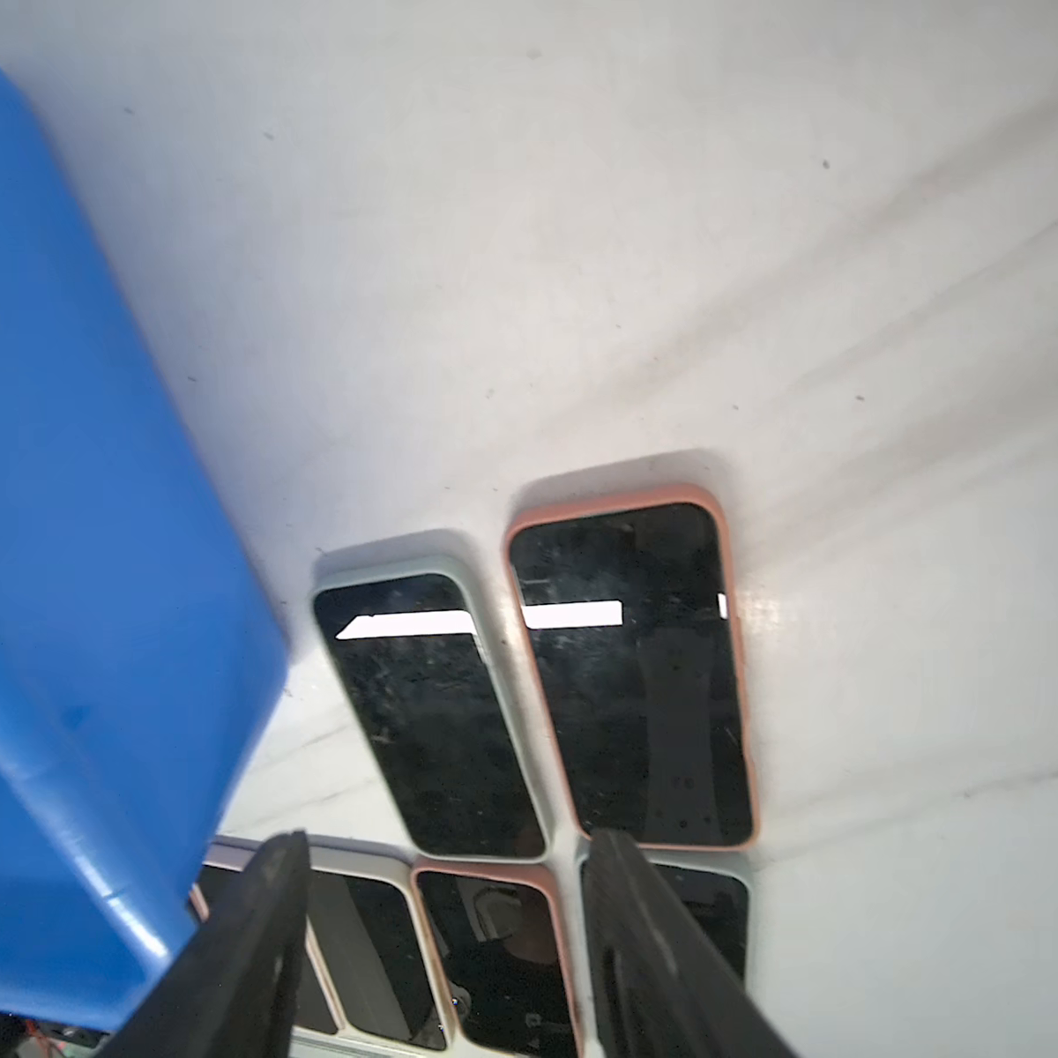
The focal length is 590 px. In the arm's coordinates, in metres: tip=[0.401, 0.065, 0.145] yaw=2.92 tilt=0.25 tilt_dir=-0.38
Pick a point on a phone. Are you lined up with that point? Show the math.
Phone: at (620, 567)
Spot straight below the gripper: (544, 536)
Error right in the picture: about 0.026 m
Error up in the picture: about -0.008 m
Picture right, in the arm's axes = (cos(yaw), sin(yaw)) = (cos(2.92), sin(2.92)) = (-0.976, 0.220)
Picture up, in the arm's axes = (-sin(yaw), cos(yaw)) = (-0.220, -0.976)
Move = error right * picture right + error up * picture up = 0.026 * (-0.976, 0.220) + (-0.008) * (-0.220, -0.976) = (-0.024, 0.014) m
Goal = tip + move = (0.401, 0.065) + (-0.024, 0.014) = (0.377, 0.079) m
Length of the move = sqrt((-0.024)^2 + 0.014^2) = 0.028 m
Lined up (within 0.02 m)? 0.028 >= 0.02, so no
